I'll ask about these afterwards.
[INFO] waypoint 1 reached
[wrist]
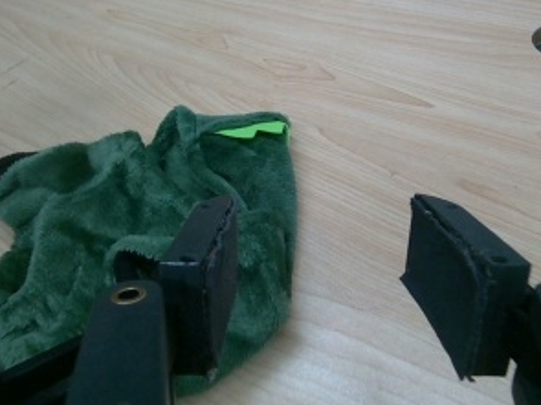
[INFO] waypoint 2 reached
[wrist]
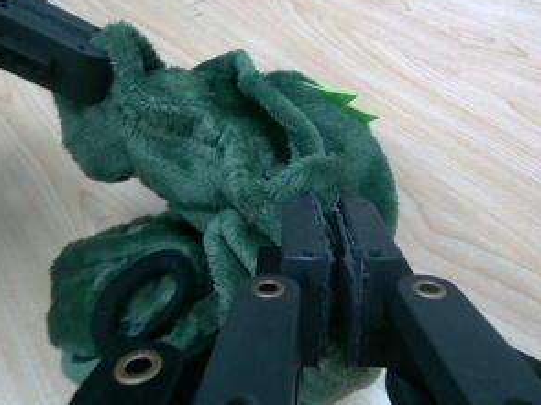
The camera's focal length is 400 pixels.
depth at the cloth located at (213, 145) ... 5.2 inches
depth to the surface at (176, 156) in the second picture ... 5.6 inches
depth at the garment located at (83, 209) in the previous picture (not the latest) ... 8.2 inches
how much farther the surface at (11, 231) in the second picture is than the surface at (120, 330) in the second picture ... 3.3 inches
